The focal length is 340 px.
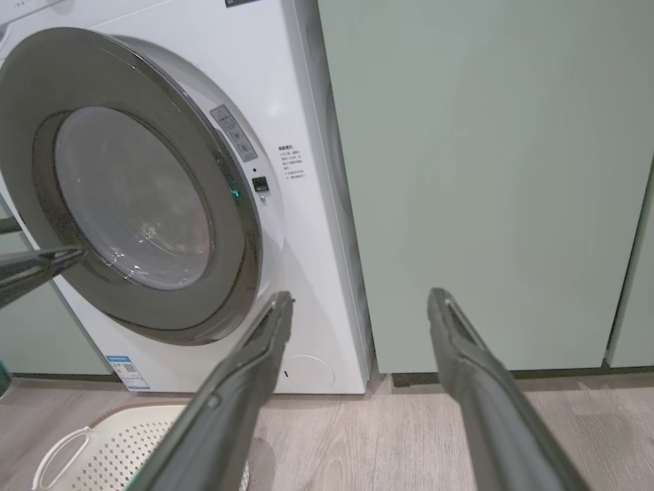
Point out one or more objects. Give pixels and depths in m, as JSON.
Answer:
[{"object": "washing machine", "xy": [303, 204], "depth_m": 0.515}, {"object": "basket", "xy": [118, 443], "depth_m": 0.644}]

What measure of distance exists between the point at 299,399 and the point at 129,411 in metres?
0.331

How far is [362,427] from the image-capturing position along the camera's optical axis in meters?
0.663

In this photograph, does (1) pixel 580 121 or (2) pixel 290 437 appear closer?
(1) pixel 580 121

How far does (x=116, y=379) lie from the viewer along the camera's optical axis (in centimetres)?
93.4

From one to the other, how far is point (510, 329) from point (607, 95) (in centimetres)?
38.5

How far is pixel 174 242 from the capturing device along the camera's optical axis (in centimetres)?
63.6

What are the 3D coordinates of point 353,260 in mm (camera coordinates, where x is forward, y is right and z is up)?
(592, 48, -27)

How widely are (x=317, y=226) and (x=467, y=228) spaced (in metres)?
0.232

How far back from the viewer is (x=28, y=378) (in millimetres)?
1095

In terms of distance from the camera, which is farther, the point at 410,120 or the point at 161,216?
the point at 161,216

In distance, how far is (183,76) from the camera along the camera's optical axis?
0.475 meters

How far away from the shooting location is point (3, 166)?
57.2 cm

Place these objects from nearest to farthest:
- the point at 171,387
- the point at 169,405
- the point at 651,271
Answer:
the point at 651,271
the point at 169,405
the point at 171,387

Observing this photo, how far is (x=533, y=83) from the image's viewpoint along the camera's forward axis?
388mm

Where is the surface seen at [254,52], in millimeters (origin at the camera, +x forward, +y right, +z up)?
(429, -92, 247)

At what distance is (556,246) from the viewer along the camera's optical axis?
478 millimetres

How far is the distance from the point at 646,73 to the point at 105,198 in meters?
0.842
